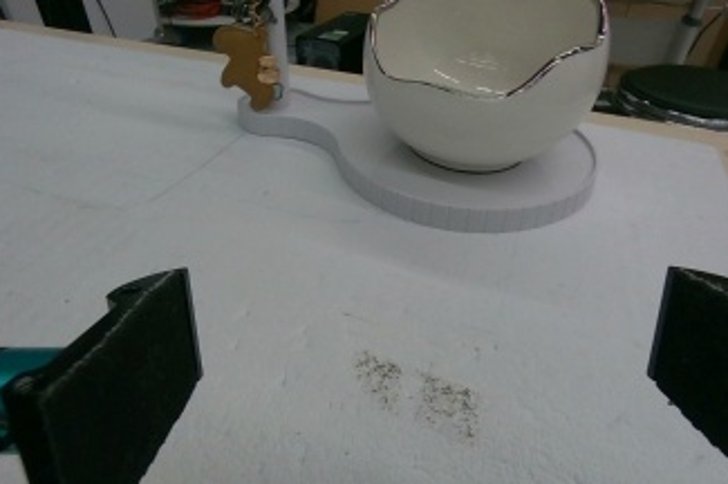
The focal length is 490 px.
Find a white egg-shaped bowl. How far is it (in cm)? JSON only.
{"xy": [484, 70], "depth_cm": 32.0}
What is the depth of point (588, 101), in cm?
25.6
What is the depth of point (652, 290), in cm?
23.6
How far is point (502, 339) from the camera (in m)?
0.21
